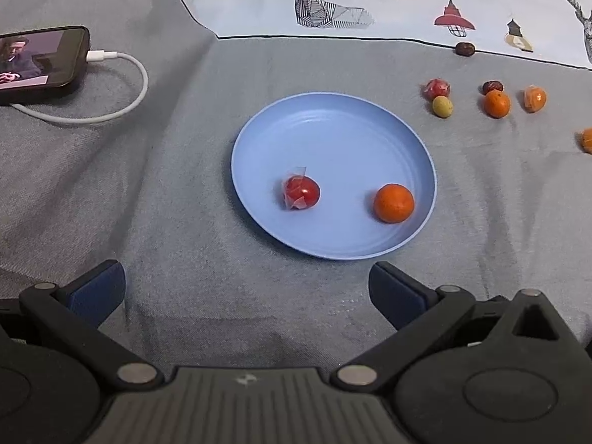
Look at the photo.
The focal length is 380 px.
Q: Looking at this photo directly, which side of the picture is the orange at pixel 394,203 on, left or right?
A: right
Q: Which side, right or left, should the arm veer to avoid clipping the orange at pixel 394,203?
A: left
